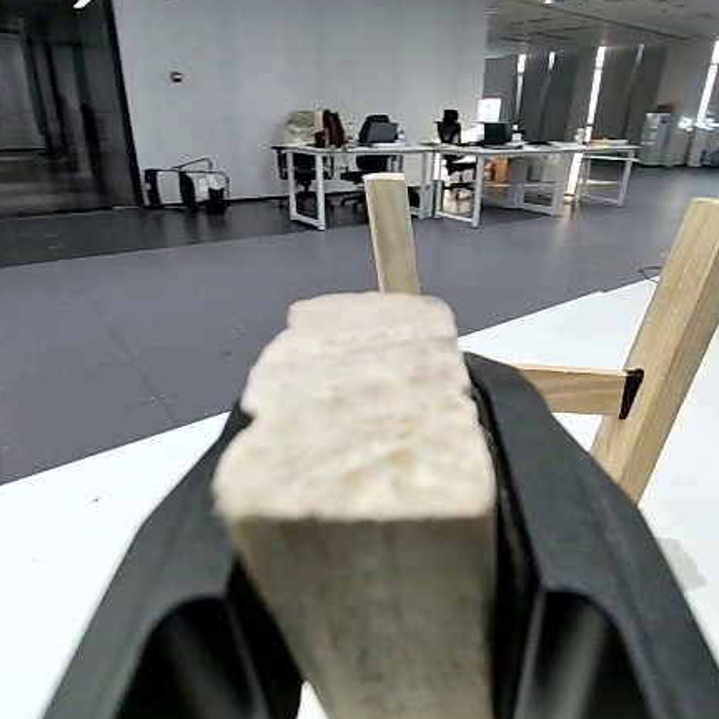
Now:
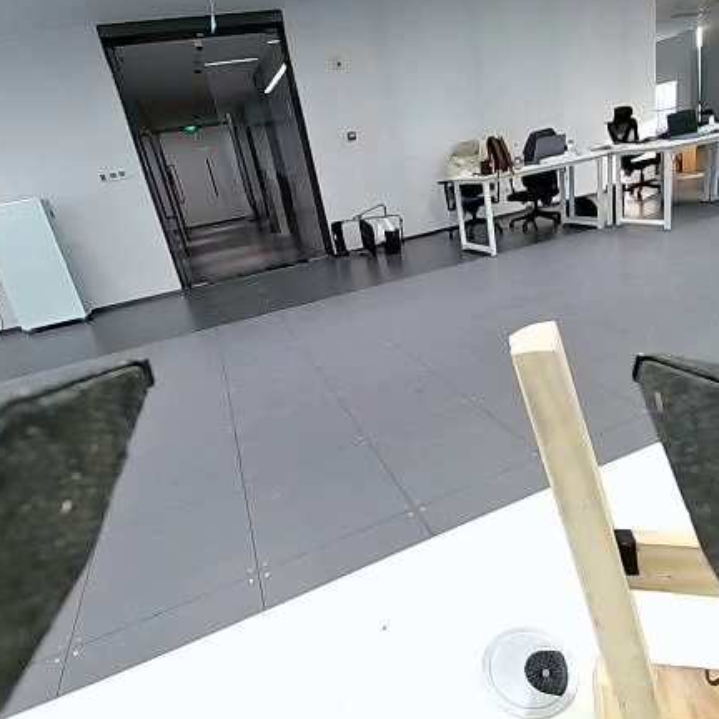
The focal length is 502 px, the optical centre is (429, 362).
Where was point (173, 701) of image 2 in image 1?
out of view
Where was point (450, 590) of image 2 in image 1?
hidden
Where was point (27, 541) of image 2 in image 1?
on the gripper
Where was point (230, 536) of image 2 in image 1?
out of view
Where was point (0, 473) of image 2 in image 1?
on the gripper
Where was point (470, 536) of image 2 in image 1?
hidden
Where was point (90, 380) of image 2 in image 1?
out of view
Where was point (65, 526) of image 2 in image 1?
on the gripper
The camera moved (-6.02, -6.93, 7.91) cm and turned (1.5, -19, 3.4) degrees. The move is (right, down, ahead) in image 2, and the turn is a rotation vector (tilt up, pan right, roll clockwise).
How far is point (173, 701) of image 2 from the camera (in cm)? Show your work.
Match in image 1: out of view, so can't triangulate
Estimated depth ≈ 32.7 cm
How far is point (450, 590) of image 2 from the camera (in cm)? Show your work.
Match in image 1: hidden, so can't triangulate
Estimated depth ≈ 37.8 cm
